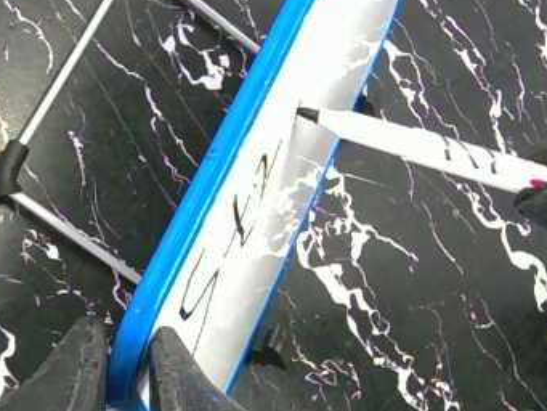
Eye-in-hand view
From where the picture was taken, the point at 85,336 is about 13 centimetres away.
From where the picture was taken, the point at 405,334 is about 43 centimetres away.
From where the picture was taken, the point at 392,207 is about 44 centimetres away.
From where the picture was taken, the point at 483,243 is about 49 centimetres away.
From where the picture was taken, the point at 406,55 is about 48 centimetres away.
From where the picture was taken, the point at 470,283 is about 47 centimetres away.
